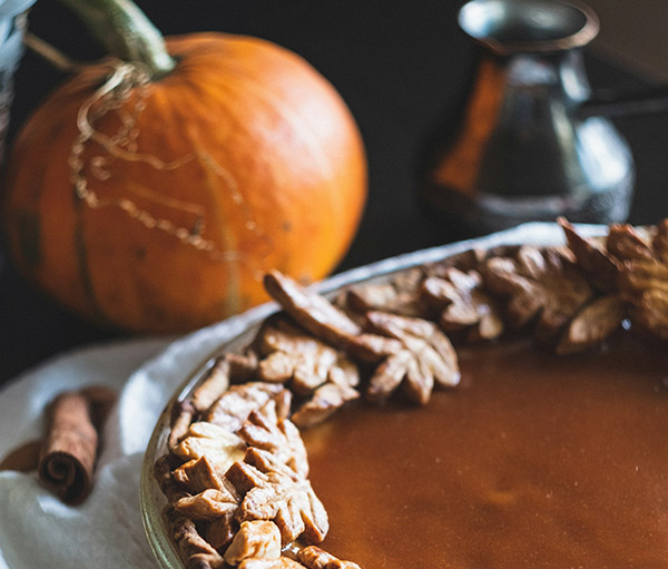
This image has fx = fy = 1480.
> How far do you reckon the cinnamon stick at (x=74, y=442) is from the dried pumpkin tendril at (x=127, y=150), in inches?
5.3 inches
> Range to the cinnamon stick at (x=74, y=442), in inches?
22.5 inches
